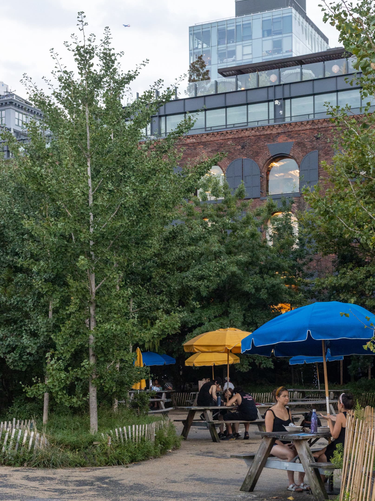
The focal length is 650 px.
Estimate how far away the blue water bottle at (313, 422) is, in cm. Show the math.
Endpoints: (314, 408), (313, 433)
Actual span ≈ 36.1 cm
Apparent span = √((314 − 313)² + (433 − 408)²) = 25 px
Distance = focal length × actual span / apparent span = 650 × 36.1 / 25 = 938.6 cm
